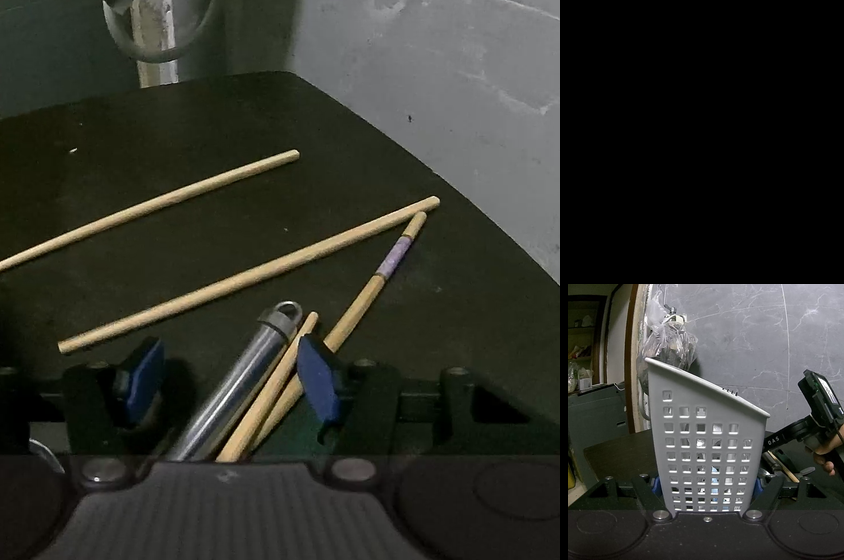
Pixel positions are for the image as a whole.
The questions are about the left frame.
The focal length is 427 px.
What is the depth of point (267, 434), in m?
0.150
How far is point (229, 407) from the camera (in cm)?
15.2
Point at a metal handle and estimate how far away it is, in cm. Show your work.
Pixel: (245, 381)
Endpoints: (224, 376), (253, 396)
Span in pixels = √((253 − 224)² + (396 − 376)²) = 35 px
Actual span ≈ 1.4 cm
Distance from the camera = focal length × actual span ÷ span in pixels = 427 × 1.4 ÷ 35 = 17.1 cm
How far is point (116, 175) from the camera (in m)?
0.301
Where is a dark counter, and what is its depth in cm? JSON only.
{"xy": [482, 315], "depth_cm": 19.0}
